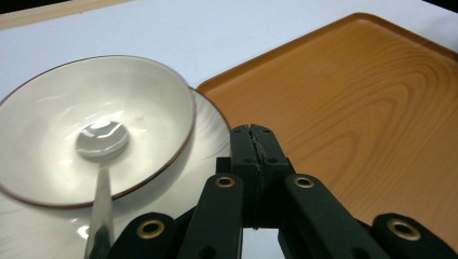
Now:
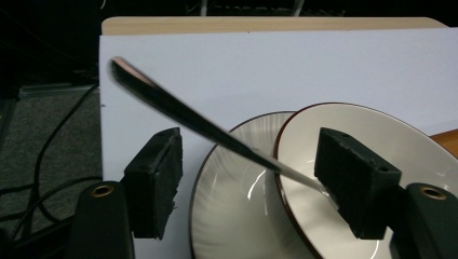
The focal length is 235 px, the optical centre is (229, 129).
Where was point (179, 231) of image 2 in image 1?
out of view
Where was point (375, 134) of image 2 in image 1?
[132, 76]
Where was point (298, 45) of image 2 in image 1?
[137, 14]
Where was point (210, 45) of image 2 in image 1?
[35, 36]
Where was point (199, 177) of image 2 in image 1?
out of view
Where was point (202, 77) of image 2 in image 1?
[24, 70]
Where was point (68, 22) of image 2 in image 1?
out of view
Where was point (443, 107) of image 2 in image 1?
[270, 36]
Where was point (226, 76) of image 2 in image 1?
[52, 63]
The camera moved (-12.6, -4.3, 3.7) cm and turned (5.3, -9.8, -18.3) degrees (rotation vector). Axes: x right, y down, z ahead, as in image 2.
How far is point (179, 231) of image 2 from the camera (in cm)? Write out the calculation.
In image 1: out of view, so can't triangulate
Depth by eye ≈ 16.1 cm
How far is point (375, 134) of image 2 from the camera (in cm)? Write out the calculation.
In image 1: (132, 76)
Lens distortion: small
Corrected for the turn = (132, 76) rotated by (-5.3, 9.8, 18.3) degrees = (194, 80)
Parallax in x = 194 - 375 = -181 px
Pixels from centre = 194 - 229 = -35 px
Depth = (focal length · move right - pixels from centre · move ahead) / parallax = (235 · (-12.6) - (-35) · 3.7) / (-181) = (-2961 - (-129.5)) / (-181) = -2831.5 / (-181) = 15.6 cm
